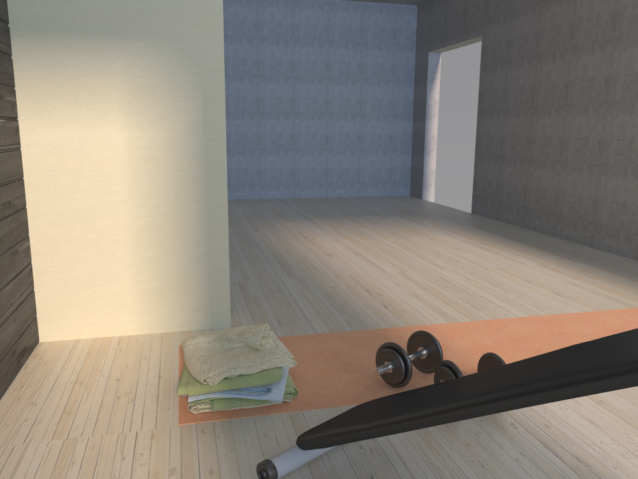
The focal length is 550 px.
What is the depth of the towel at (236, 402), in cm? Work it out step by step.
Opposite edges: (193, 413), (295, 386)
True size: about 40.3 cm
Size in the image = sqrt((295 - 193)^2 + (413 - 386)^2) = 106 px
Depth = focal length * true size / size in the image = 550 * 40.3 / 106 = 209.1 cm
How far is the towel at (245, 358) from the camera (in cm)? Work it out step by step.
Opposite edges: (186, 367), (283, 345)
True size: about 37.3 cm
Size in the image = sqrt((283 - 186)^2 + (367 - 345)^2) = 99 px
Depth = focal length * true size / size in the image = 550 * 37.3 / 99 = 207.2 cm
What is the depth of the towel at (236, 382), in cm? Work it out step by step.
Opposite edges: (179, 378), (278, 381)
True size: about 37.1 cm
Size in the image = sqrt((278 - 179)^2 + (381 - 378)^2) = 99 px
Depth = focal length * true size / size in the image = 550 * 37.1 / 99 = 206.1 cm
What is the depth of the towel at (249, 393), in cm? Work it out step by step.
Opposite edges: (187, 402), (288, 370)
True size: about 39.9 cm
Size in the image = sqrt((288 - 187)^2 + (402 - 370)^2) = 106 px
Depth = focal length * true size / size in the image = 550 * 39.9 / 106 = 207.0 cm
